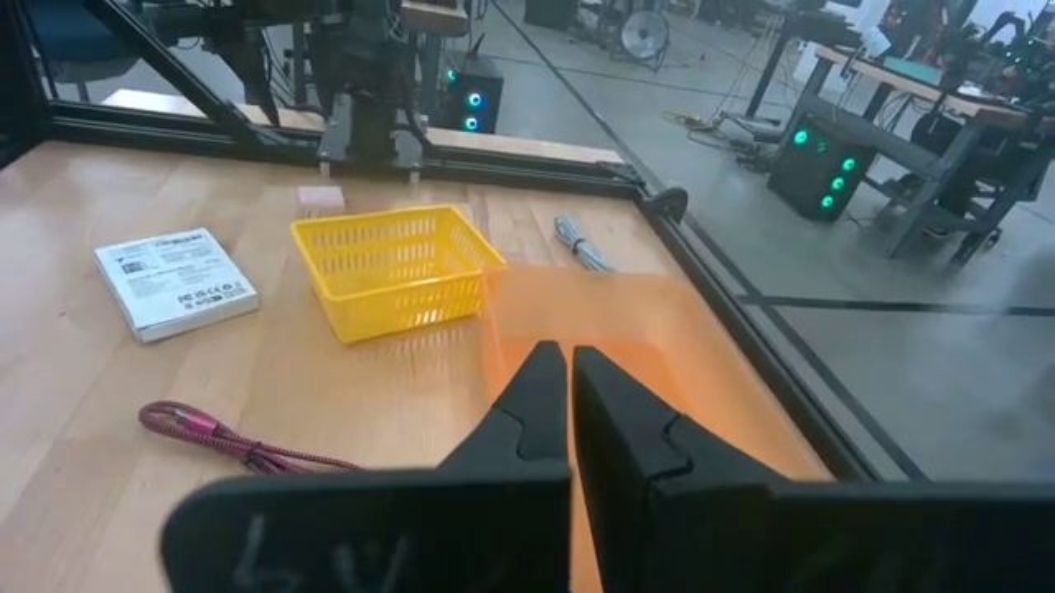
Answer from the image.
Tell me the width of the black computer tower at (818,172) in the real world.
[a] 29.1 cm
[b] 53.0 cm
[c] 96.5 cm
[b]
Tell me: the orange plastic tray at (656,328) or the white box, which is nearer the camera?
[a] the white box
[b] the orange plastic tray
[a]
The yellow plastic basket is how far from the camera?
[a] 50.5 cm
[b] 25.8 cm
[a]
